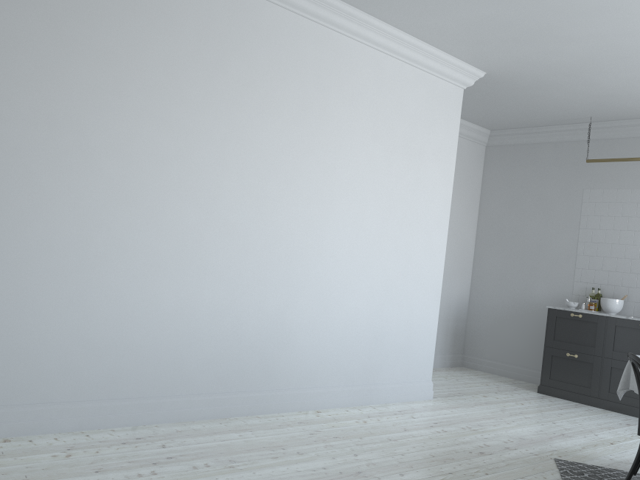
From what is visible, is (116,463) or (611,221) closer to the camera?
(116,463)

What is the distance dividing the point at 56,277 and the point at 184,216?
38.3 inches

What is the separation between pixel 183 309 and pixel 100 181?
1.07 metres

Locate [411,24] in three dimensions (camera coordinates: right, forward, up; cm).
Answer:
(78, 562, 184)

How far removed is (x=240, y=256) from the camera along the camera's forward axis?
491 cm

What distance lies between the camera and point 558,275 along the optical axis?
8.40 m

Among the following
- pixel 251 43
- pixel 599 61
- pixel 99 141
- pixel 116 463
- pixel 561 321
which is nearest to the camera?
pixel 116 463

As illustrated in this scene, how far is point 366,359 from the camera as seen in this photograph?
5.92 meters

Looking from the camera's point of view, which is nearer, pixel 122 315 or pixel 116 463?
pixel 116 463

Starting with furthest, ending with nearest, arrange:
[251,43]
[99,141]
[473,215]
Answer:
1. [473,215]
2. [251,43]
3. [99,141]

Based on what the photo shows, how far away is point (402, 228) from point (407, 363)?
4.30 feet

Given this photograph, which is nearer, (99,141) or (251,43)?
(99,141)

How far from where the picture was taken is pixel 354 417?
5380 millimetres

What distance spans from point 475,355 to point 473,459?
15.5ft

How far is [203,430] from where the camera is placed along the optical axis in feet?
14.6

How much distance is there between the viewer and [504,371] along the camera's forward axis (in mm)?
8780

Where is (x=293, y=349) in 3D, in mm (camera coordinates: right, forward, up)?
(-220, 5317, -888)

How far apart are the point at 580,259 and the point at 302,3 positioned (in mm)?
5049

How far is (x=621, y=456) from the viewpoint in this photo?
17.0 ft

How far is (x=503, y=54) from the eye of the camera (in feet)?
20.0

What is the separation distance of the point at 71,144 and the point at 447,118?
12.6 ft

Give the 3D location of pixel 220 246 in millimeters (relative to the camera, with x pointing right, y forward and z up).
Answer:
(-733, 4784, -49)

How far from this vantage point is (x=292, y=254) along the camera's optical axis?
17.3 feet
